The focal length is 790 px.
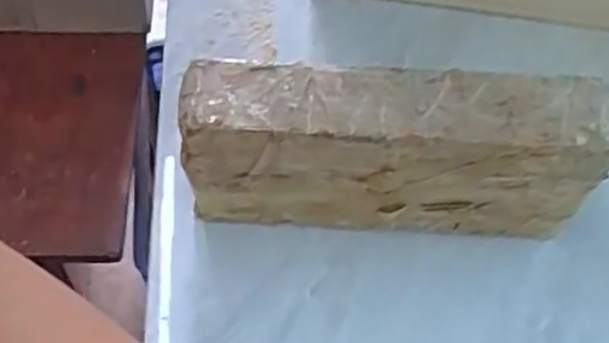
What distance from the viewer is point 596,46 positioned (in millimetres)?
525

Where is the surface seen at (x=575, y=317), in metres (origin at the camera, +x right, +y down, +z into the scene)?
(0.148, 0.079, 0.433)

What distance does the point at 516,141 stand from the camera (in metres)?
0.368

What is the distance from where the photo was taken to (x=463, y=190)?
0.404 metres

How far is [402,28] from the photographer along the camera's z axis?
0.535 m

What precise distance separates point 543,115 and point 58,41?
0.591 meters

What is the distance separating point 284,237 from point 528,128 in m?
0.152

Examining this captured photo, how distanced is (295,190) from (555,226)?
152mm

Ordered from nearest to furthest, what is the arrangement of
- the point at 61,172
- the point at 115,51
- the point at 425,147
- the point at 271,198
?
the point at 425,147
the point at 271,198
the point at 61,172
the point at 115,51

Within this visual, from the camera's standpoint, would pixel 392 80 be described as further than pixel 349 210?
No

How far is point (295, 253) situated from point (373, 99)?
112 millimetres

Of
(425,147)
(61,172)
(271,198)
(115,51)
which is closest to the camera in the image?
(425,147)

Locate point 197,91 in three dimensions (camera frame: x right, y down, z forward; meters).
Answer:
(-0.051, -0.038, 0.375)

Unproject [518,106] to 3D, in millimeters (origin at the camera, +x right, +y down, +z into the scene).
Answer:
(101, -31, 377)

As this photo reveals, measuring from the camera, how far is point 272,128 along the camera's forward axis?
368 mm

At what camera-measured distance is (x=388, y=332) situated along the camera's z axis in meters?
0.423

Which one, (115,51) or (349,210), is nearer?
(349,210)

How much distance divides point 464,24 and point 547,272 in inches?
7.09

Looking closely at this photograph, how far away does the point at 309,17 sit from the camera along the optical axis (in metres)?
0.545

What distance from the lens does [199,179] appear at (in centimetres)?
40.7

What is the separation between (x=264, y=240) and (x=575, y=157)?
175 mm

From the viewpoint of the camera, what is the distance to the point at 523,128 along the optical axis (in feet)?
1.222

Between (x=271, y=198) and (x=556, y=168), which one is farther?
(x=271, y=198)
